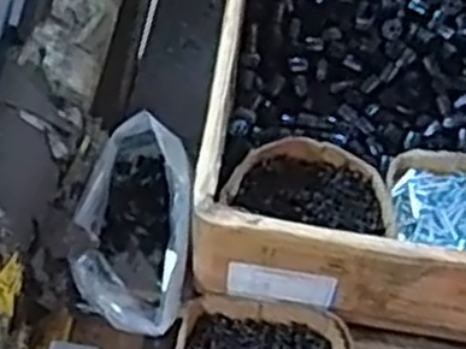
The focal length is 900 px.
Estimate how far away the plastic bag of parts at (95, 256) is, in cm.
91.7
